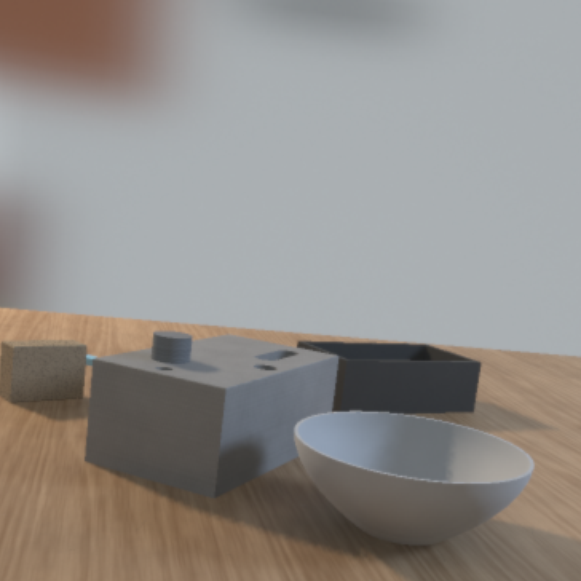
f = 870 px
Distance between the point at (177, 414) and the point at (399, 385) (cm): 28.0
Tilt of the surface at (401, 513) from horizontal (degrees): 53
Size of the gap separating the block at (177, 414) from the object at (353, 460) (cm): 3.3
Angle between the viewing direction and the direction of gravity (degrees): 84
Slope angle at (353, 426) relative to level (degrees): 70
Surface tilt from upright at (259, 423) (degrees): 0
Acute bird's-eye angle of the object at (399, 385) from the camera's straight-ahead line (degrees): 60
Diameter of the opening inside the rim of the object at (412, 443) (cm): 12.2
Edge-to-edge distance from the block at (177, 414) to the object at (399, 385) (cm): 7.6
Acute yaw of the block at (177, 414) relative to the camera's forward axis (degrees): 25
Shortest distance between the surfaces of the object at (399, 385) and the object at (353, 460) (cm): 16.8
